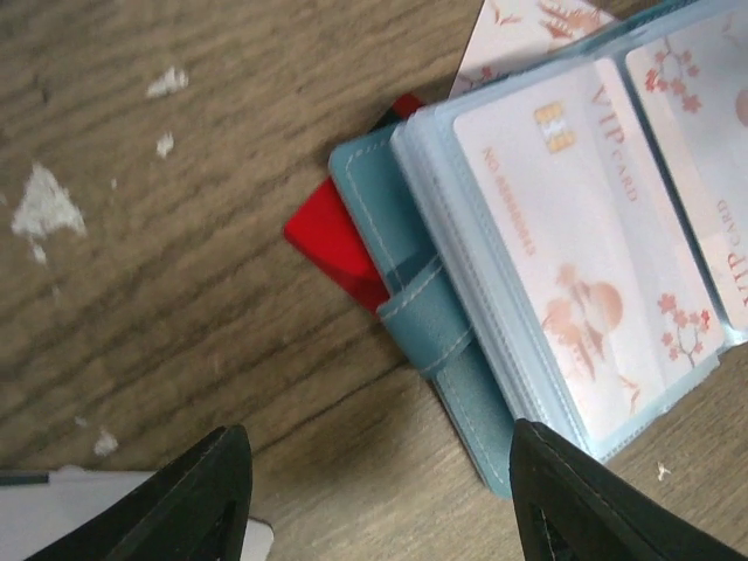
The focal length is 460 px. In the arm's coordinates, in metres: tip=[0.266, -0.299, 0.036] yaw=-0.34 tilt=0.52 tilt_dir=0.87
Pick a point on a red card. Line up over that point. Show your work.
Red card: at (320, 230)
Where the gripper would land: (361, 420)
Error right in the image: about -0.011 m
Error up in the image: about 0.050 m
Image right, in the arm's axes = (cos(yaw), sin(yaw)) = (cos(-0.34), sin(-0.34)) = (0.943, -0.333)
Image up, in the arm's axes = (-sin(yaw), cos(yaw)) = (0.333, 0.943)
Move = error right * image right + error up * image up = -0.011 * (0.943, -0.333) + 0.050 * (0.333, 0.943) = (0.006, 0.051) m
Target = tip + move = (0.266, -0.299) + (0.006, 0.051) = (0.272, -0.248) m
Length of the move = sqrt(0.006^2 + 0.051^2) = 0.051 m
Already lined up (within 0.02 m)? 0.051 >= 0.02, so no
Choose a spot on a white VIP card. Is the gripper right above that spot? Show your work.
White VIP card: at (556, 151)
Where the gripper would land: (361, 420)
Error right in the image: about 0.045 m
Error up in the image: about 0.068 m
Image right, in the arm's axes = (cos(yaw), sin(yaw)) = (cos(-0.34), sin(-0.34)) = (0.943, -0.333)
Image up, in the arm's axes = (-sin(yaw), cos(yaw)) = (0.333, 0.943)
Move = error right * image right + error up * image up = 0.045 * (0.943, -0.333) + 0.068 * (0.333, 0.943) = (0.065, 0.049) m
Target = tip + move = (0.266, -0.299) + (0.065, 0.049) = (0.331, -0.250) m
Length of the move = sqrt(0.065^2 + 0.049^2) = 0.081 m
Lined up (within 0.02 m)? 0.081 >= 0.02, so no
